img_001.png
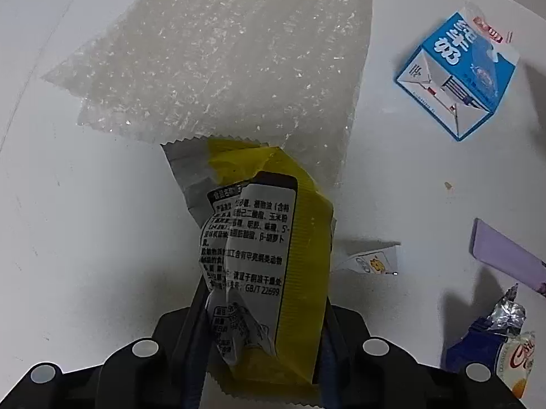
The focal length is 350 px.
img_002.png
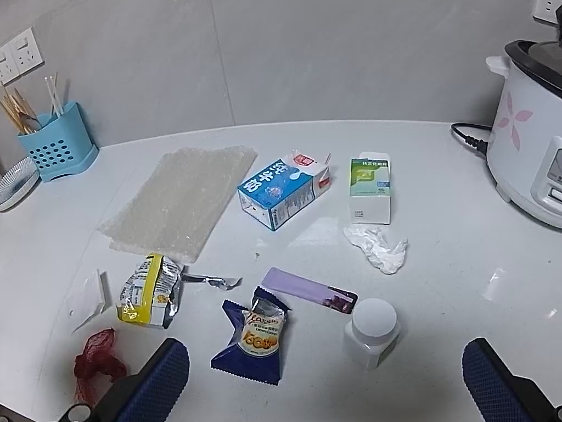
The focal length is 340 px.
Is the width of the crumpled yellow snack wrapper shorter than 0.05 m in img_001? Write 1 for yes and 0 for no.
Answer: 1
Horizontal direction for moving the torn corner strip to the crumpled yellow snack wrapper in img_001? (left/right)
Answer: left
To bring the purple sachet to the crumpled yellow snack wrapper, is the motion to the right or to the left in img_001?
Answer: left
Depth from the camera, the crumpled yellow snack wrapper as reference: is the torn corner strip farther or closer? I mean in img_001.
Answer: farther
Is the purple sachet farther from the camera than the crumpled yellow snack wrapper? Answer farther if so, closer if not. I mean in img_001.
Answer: farther
